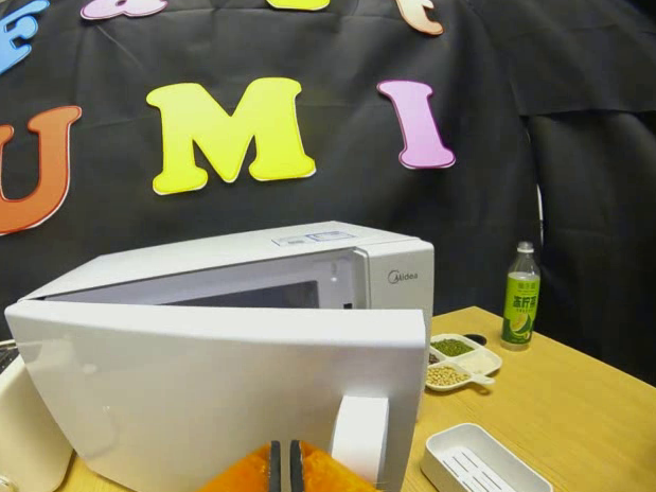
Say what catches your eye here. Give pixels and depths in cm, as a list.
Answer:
- microwave door [213,391]: 14.6 cm

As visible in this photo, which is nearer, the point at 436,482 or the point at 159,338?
the point at 159,338

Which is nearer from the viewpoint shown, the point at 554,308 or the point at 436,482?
the point at 436,482

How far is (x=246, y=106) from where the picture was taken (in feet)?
2.230

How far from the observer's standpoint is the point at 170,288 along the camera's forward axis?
0.831 ft

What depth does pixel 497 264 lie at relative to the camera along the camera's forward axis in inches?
33.60

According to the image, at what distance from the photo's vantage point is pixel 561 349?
0.485 metres

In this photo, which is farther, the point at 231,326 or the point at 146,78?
the point at 146,78

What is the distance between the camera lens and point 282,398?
0.140m

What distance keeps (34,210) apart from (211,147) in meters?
0.394

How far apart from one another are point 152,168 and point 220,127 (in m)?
0.173

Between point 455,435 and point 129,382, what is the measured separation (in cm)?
32.4

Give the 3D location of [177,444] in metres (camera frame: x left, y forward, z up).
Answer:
(0.094, 0.162, -0.139)

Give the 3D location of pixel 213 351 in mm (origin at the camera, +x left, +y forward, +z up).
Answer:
(52, 141, -54)

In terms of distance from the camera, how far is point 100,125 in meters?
0.547

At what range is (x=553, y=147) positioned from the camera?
0.773m

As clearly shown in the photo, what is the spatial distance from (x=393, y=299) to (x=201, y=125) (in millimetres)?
586

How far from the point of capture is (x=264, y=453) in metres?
0.114
